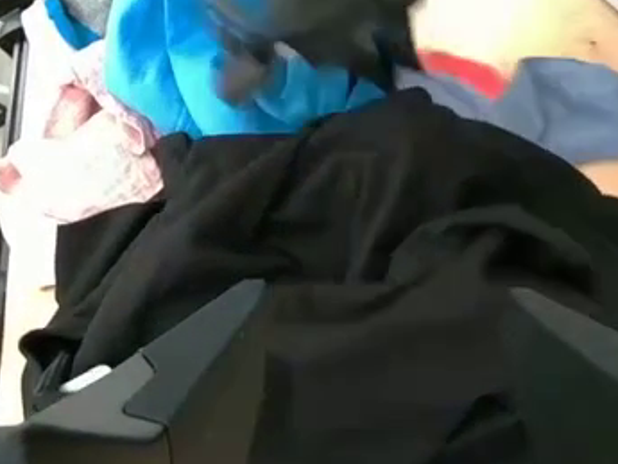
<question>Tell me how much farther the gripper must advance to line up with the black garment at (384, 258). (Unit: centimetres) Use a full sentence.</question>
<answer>Only counting the approach direction, the black garment at (384, 258) is forward of the fingertip plane by 13.6 cm.</answer>
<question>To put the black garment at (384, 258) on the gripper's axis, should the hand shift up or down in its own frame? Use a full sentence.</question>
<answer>To aim directly at the black garment at (384, 258), the end effector must shift, in its own frame, down.</answer>
